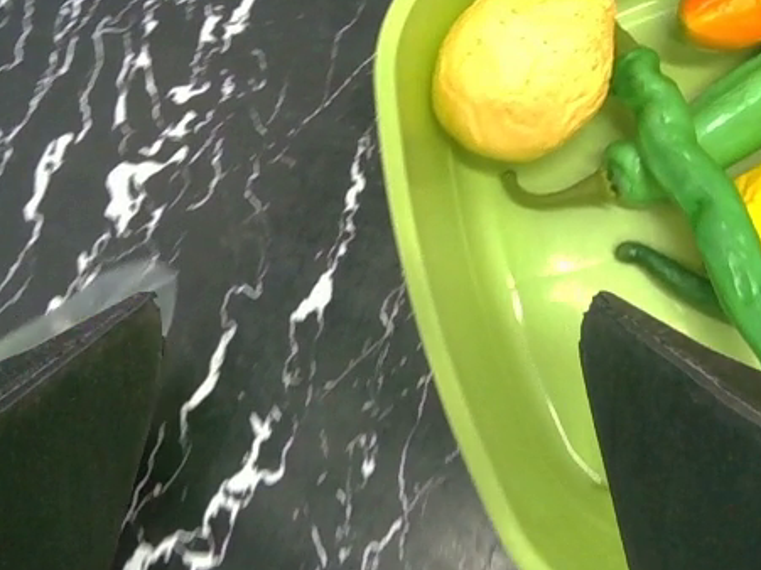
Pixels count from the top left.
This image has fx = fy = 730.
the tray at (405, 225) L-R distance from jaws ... right 0.5 inches
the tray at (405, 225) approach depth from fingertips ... 3.8 inches
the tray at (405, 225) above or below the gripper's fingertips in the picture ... above
